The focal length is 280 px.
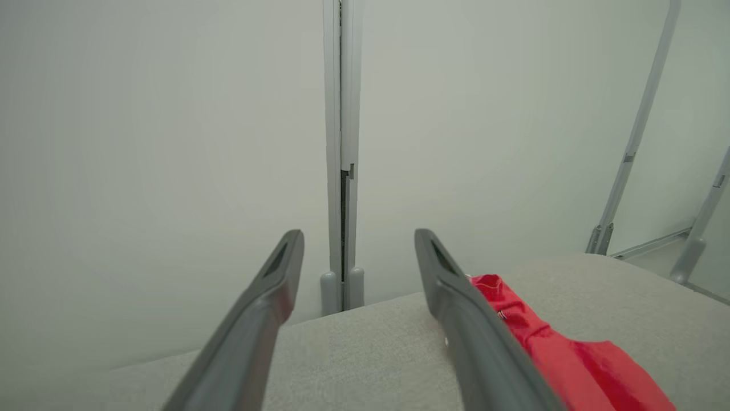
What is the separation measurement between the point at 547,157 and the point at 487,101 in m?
0.292

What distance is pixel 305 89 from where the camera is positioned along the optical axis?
1.697 ft

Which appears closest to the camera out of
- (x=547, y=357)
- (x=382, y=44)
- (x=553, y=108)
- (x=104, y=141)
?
(x=547, y=357)

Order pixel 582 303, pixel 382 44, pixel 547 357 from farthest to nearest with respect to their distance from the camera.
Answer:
1. pixel 382 44
2. pixel 582 303
3. pixel 547 357

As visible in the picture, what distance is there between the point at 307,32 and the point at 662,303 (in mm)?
704

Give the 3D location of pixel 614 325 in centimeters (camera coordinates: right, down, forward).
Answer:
(31.3, 13.5, 33.8)

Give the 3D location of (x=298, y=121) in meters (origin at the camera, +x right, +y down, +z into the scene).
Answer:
(-0.125, -0.184, 0.533)

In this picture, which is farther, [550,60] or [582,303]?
[550,60]

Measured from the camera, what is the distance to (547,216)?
90.0 centimetres

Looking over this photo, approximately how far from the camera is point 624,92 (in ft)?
2.690

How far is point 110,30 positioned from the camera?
0.388m

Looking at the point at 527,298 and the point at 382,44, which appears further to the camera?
the point at 382,44

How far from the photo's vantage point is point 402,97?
0.585 m

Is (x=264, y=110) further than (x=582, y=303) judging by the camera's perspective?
Yes

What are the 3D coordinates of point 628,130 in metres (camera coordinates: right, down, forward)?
(0.876, -0.290, 0.891)

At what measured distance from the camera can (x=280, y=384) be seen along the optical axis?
26.7 centimetres

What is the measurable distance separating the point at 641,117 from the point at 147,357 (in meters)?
1.553

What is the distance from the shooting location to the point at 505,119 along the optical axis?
69.9 centimetres

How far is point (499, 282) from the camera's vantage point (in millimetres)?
322

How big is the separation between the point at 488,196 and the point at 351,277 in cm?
43.5

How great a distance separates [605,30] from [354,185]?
0.793m

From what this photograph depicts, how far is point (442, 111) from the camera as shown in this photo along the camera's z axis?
62.9cm

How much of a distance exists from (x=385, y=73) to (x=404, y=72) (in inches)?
1.64
